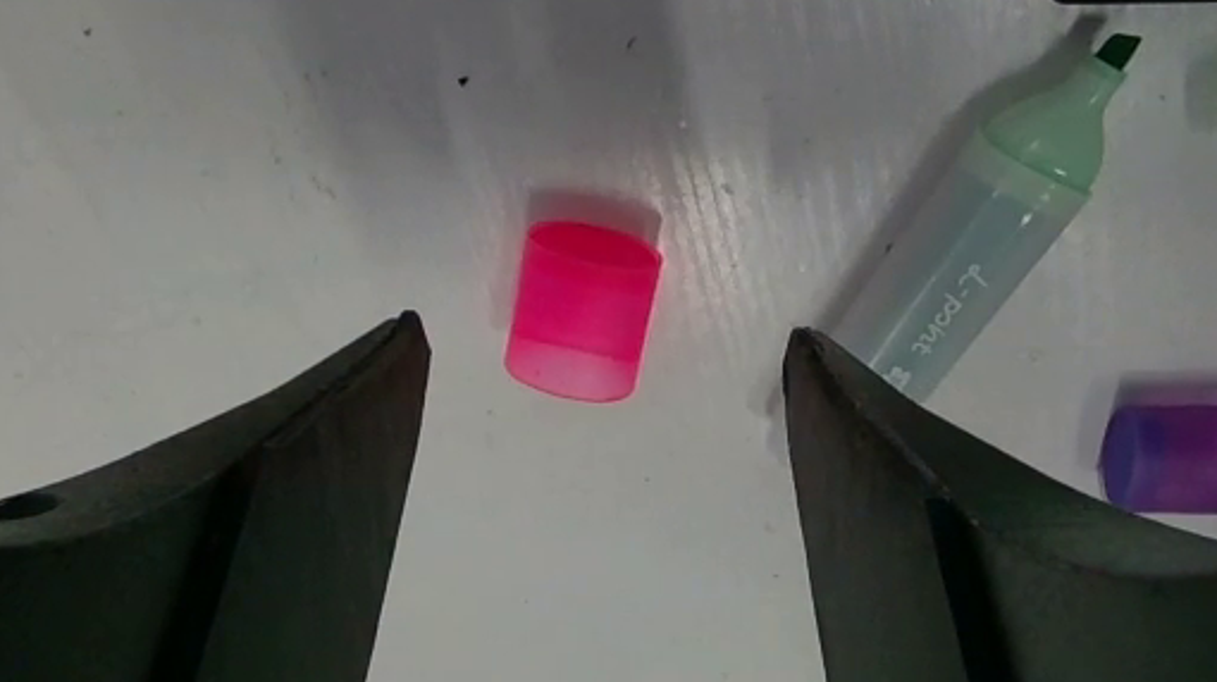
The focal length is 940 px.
**Question:** Which side should I shove the purple cap at x=1199, y=456 from, right or left, so it slides out of the frame across the more distant side edge?
**Answer:** right

**Question:** Which way should the wrist shift in the image, left or right, to go from hovering above the pink pen cap at x=583, y=311 to hovering above the purple cap at x=1199, y=456?
**Answer:** right

